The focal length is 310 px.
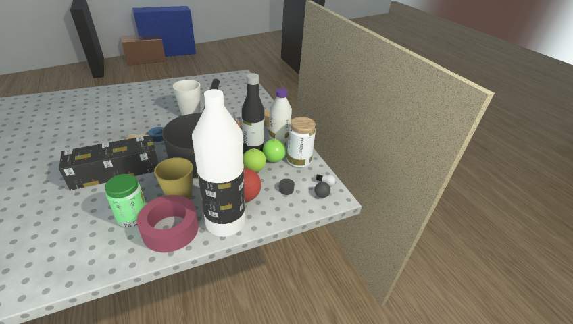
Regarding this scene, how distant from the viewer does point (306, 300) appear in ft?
4.187

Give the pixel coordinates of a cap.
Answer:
(286, 186)

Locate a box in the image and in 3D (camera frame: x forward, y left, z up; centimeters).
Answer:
[107,161], at (74.1, 42.2, 0.1)

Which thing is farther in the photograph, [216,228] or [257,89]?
[257,89]

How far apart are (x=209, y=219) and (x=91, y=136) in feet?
1.749

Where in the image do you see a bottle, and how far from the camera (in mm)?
[253,116], 799 mm

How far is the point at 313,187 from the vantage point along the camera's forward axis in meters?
0.804

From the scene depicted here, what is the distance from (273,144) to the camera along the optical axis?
84.0 centimetres

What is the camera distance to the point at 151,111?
104.7 centimetres

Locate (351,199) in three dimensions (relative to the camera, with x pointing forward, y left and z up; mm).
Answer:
(778, -160, -93)

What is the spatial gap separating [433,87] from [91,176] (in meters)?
0.874

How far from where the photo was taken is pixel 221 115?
517 millimetres

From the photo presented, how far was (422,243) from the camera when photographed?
153.6cm

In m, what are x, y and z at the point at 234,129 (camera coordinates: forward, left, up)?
(0.538, 0.089, 0.056)

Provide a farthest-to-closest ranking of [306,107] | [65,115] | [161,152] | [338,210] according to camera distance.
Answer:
[306,107] → [65,115] → [161,152] → [338,210]

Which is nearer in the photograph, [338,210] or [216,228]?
[216,228]

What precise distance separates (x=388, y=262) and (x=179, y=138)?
850 millimetres

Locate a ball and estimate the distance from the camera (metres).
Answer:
(322,190), 0.750 metres

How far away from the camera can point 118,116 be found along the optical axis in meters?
1.009

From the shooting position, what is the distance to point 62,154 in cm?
74.2

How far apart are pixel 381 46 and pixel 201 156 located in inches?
27.06
